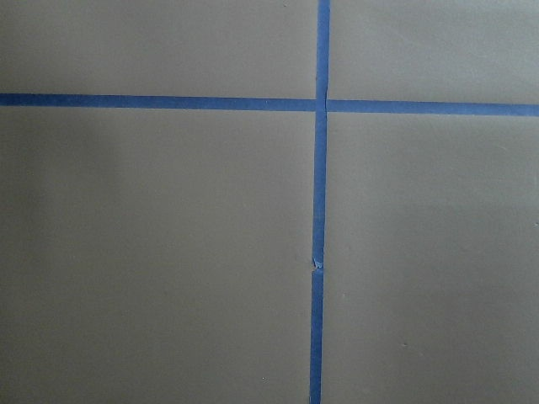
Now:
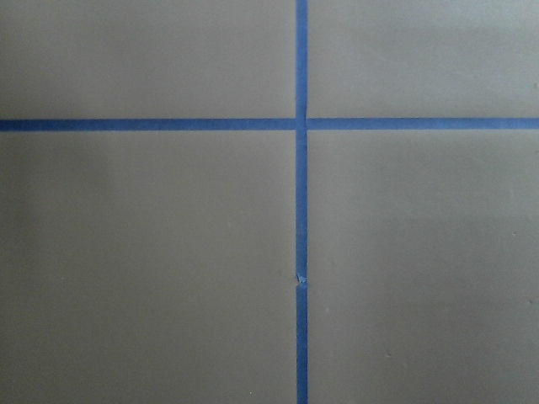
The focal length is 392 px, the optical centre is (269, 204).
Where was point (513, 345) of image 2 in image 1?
[530, 337]
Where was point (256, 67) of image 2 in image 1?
[276, 45]
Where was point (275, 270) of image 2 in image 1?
[291, 255]
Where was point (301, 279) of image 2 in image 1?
[318, 265]
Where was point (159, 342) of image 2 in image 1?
[171, 327]
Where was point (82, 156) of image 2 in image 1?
[96, 133]
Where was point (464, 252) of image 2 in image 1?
[484, 241]
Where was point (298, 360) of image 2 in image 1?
[312, 348]
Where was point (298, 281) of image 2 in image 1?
[314, 266]
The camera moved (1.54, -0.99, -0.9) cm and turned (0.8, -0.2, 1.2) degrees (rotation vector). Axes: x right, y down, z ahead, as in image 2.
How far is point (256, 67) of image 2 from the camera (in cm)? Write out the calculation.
In image 1: (276, 45)
Lens distortion: small
Corrected for the turn = (276, 45) rotated by (-0.8, 0.2, -1.2) degrees = (274, 51)
Parallax in x = 274 - 256 = 18 px
Pixels from centre = 274 - 269 = 5 px
Depth = (focal length × move right - pixels from centre × move ahead) / parallax = (392 × 1.54 - 5 × (-0.9)) / 18 = (603.68 - (-4.5)) / 18 = 608.18 / 18 = 33.8 cm
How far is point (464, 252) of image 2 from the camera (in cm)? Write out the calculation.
In image 1: (484, 241)
Lens distortion: small
Corrected for the turn = (484, 241) rotated by (-0.8, 0.2, -1.2) degrees = (487, 242)
Parallax in x = 487 - 464 = 23 px
Pixels from centre = 487 - 269 = 218 px
Depth = (focal length × move right - pixels from centre × move ahead) / parallax = (392 × 1.54 - 218 × (-0.9)) / 23 = (603.68 - (-196.2)) / 23 = 799.88 / 23 = 34.8 cm
